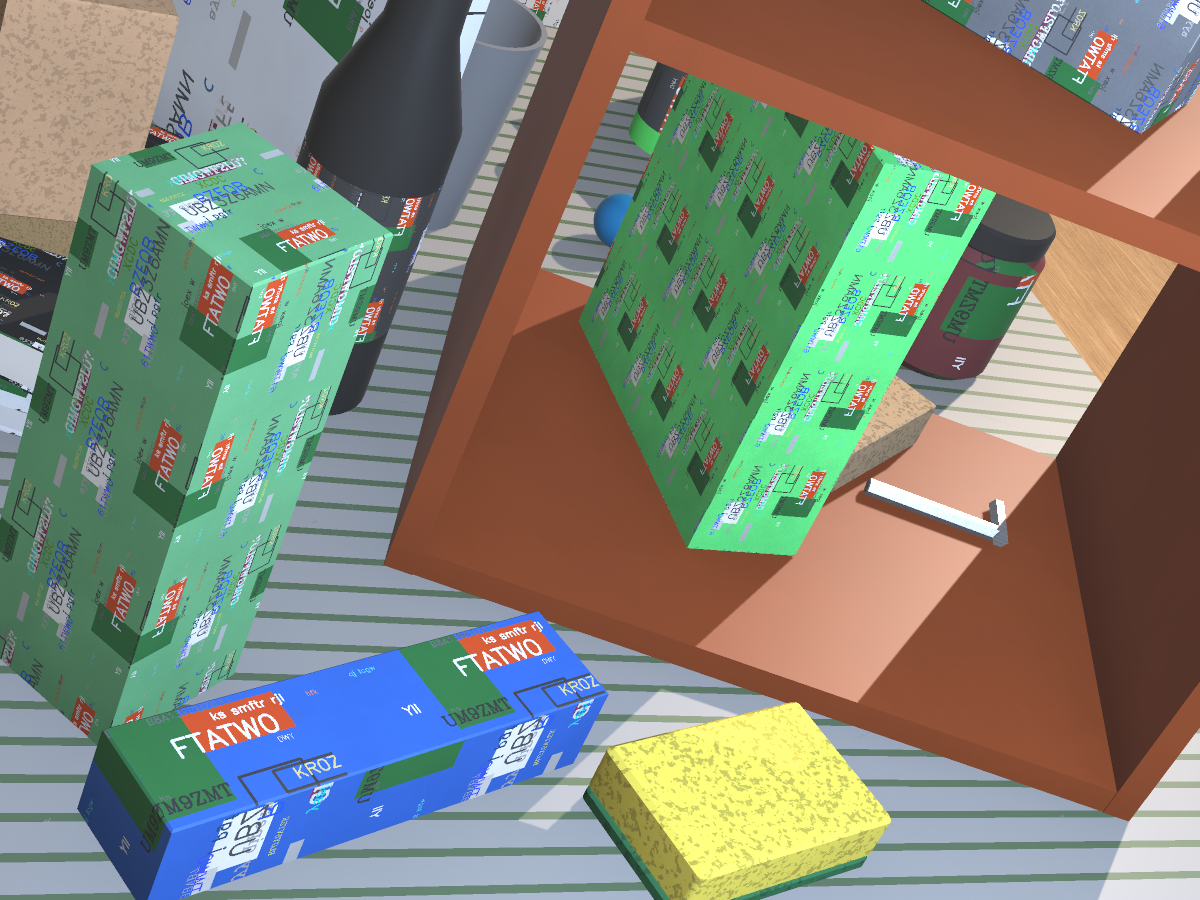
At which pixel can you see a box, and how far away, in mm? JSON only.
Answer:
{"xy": [766, 308], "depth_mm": 845}

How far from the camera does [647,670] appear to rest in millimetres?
834

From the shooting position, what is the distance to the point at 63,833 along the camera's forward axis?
2.175 feet

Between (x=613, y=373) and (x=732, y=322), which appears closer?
(x=732, y=322)

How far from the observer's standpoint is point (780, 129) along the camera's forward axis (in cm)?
84.7

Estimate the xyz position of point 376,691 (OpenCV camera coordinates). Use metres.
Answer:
(-0.078, 0.084, 0.708)

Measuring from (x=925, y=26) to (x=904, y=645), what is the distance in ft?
0.889

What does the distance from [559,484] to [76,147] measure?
249 millimetres

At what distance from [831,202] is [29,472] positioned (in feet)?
1.077

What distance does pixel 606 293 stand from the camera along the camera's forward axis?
977mm

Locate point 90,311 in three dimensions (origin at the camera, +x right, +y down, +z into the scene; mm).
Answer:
(-157, -43, 628)

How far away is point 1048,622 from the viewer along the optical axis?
946 mm

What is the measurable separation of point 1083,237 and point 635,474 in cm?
252.0

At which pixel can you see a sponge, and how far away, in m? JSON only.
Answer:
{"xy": [735, 807], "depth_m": 0.745}

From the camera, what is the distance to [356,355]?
0.874 meters

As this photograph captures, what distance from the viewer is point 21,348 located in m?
0.781

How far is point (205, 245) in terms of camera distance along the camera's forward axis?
1.947 feet

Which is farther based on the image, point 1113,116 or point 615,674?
point 615,674

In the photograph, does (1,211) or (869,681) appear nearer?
(1,211)
